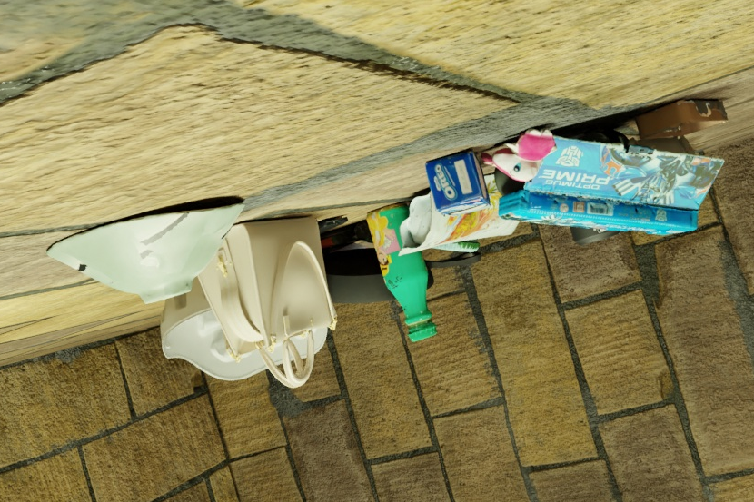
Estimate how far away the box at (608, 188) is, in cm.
103.6
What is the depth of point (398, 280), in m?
1.252
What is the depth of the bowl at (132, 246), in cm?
74.8
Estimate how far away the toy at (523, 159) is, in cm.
92.2
